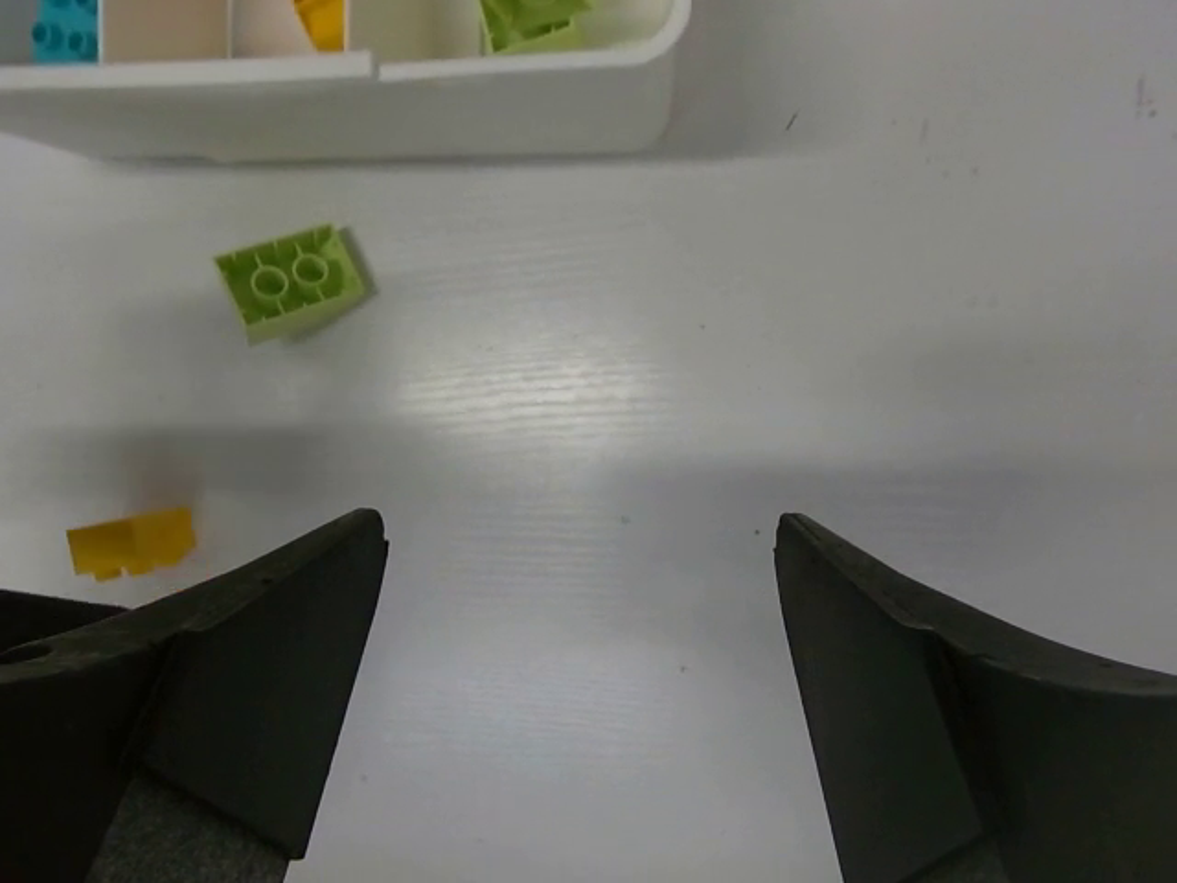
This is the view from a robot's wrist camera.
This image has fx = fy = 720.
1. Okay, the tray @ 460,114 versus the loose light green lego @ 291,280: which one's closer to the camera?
The tray.
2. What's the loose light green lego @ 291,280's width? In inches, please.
Roughly 1.5 inches.
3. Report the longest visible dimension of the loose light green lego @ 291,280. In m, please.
Roughly 0.052 metres.
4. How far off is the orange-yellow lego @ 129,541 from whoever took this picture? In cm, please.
Roughly 28.6 centimetres.
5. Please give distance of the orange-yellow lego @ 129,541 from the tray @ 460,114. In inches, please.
Roughly 8.4 inches.
